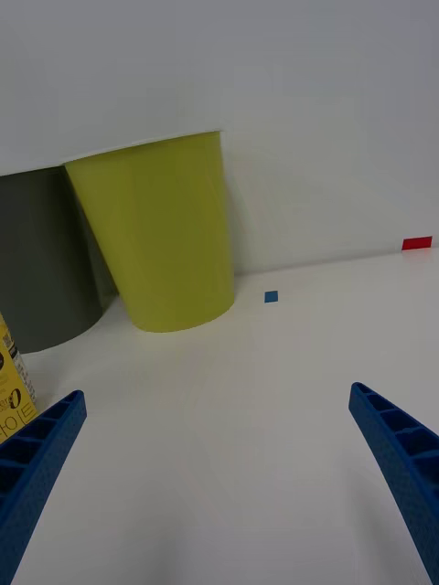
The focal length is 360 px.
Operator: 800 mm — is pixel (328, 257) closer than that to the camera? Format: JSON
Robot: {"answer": true}
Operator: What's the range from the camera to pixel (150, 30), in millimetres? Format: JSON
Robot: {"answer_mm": 479}
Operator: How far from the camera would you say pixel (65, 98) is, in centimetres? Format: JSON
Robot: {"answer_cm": 52.4}
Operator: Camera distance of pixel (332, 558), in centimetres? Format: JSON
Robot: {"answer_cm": 19.0}
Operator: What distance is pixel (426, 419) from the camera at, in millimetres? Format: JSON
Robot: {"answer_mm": 262}
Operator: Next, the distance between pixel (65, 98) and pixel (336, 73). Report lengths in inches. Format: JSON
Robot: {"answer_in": 15.3}
